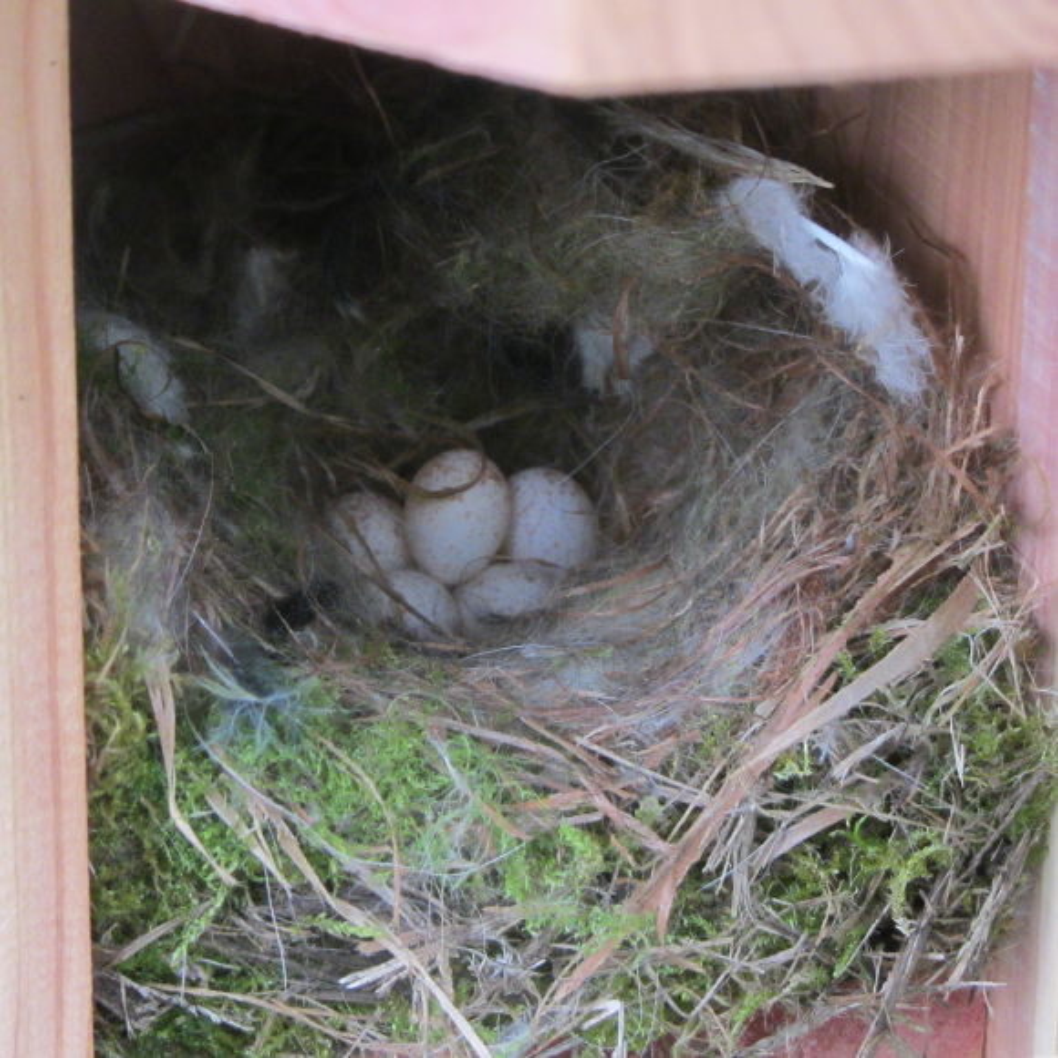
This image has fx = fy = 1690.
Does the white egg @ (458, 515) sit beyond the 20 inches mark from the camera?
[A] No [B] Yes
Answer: A
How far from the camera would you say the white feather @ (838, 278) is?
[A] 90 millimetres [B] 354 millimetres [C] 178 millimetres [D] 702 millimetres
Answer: C
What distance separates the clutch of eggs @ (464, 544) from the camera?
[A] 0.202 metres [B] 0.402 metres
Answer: A
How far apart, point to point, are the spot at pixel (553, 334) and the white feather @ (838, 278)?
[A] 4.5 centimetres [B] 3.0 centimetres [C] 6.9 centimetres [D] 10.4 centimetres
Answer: A
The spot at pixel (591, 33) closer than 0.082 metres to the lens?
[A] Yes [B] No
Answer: B
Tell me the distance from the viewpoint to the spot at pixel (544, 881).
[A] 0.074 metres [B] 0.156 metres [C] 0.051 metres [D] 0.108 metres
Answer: B
